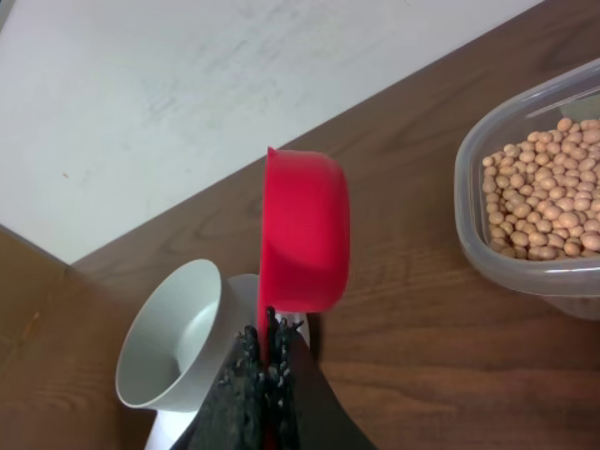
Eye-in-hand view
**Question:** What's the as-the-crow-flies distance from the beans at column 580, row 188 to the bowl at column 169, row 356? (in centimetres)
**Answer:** 30.5 centimetres

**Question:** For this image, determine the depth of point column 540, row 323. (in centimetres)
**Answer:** 22.4 centimetres

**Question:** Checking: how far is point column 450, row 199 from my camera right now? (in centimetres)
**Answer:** 31.3 centimetres

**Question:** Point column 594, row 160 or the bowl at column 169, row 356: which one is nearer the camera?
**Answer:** Point column 594, row 160

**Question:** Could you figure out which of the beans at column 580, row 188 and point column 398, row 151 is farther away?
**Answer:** Point column 398, row 151

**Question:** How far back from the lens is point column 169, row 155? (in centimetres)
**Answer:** 60.8 centimetres

